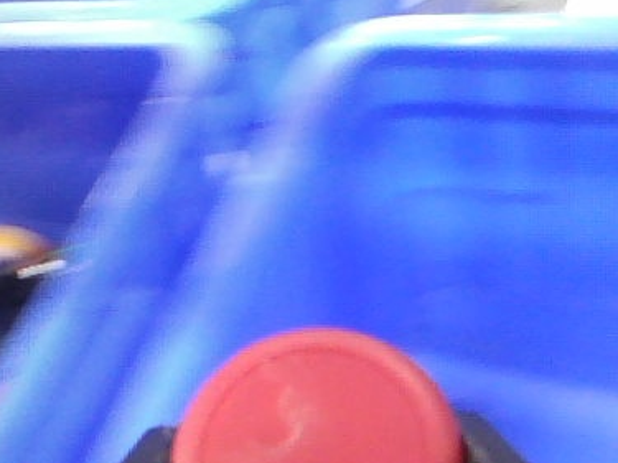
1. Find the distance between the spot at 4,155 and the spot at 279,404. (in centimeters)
approx. 39 centimetres
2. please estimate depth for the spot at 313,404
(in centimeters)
approx. 10 centimetres
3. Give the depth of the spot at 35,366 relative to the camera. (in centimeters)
approx. 24 centimetres
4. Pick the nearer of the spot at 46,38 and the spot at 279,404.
the spot at 279,404
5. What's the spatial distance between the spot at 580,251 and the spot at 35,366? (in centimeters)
approx. 21 centimetres
